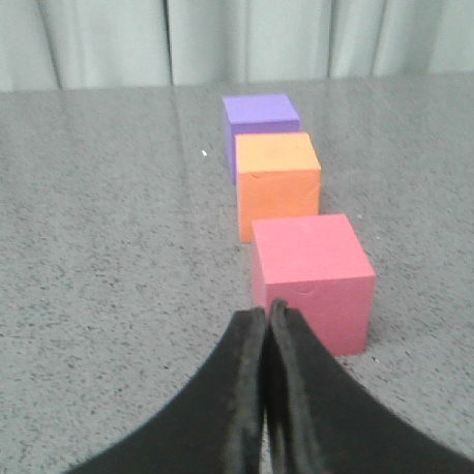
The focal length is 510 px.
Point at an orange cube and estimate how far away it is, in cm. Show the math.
Position in the image: (277, 165)
Endpoints: (237, 188), (319, 185)
Size in pixels = √((319 - 237)² + (188 - 185)²) = 82 px
True size ≈ 6.0 cm
Distance from the camera = focal length × true size / size in pixels = 510 × 6.0 / 82 = 37.3 cm
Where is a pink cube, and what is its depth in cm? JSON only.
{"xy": [309, 261], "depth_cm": 27.8}
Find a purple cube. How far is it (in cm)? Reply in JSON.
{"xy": [249, 114], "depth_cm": 44.6}
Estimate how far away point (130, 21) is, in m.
0.63
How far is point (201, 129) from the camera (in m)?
0.56
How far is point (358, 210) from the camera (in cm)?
42.9
